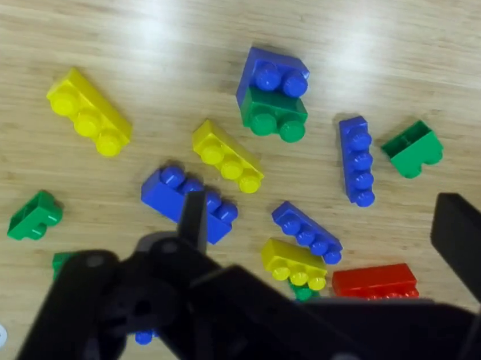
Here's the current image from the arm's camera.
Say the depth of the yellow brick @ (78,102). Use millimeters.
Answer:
439mm
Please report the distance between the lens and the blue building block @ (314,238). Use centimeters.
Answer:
60.6cm
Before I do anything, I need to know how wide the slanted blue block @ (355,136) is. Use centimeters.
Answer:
4.0cm
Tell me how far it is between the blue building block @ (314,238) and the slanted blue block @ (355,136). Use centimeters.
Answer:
17.1cm
